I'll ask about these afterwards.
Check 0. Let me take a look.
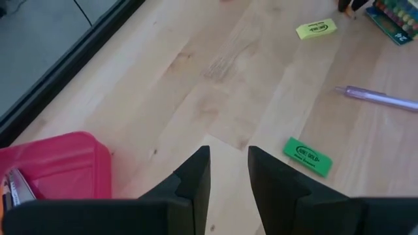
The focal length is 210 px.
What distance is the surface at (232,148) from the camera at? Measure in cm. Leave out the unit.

23.4

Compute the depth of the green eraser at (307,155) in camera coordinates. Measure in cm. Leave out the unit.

21.8

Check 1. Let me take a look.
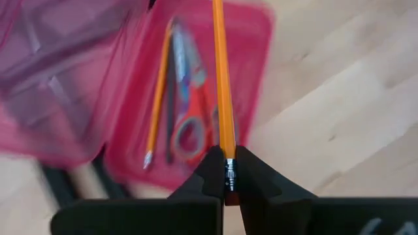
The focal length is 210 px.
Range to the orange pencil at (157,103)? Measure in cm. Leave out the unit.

24.7

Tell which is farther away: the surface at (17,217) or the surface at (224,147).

surface at (17,217)

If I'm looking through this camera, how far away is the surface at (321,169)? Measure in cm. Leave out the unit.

23.1

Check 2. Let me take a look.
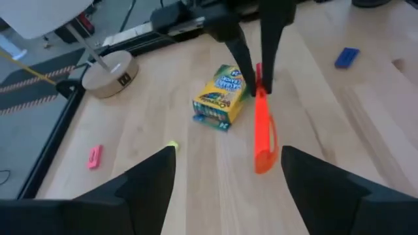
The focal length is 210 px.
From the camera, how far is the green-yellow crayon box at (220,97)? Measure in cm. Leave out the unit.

34.7

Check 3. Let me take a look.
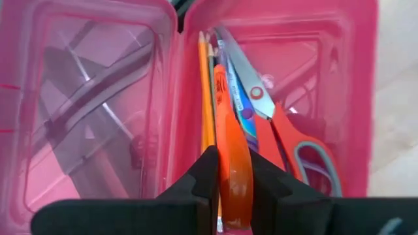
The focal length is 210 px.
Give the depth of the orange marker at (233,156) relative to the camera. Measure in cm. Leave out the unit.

8.6

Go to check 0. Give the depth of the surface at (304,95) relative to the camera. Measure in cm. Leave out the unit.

25.2

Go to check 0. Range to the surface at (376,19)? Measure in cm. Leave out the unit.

28.4

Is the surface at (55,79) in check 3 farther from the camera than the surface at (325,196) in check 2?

Yes

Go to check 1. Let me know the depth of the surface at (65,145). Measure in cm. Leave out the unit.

23.3

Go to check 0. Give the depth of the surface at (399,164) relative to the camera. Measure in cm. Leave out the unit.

21.2

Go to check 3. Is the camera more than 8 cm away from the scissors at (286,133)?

Yes

